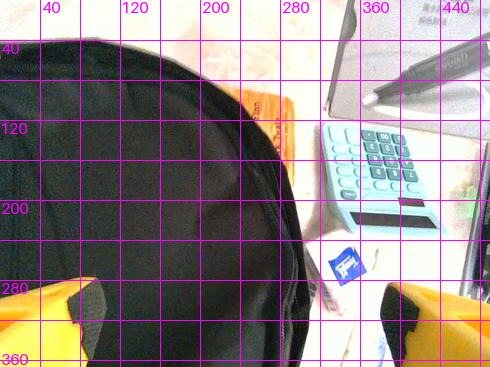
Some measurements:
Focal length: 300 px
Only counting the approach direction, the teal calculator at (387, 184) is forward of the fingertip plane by 0.233m.
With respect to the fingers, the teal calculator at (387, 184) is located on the right.
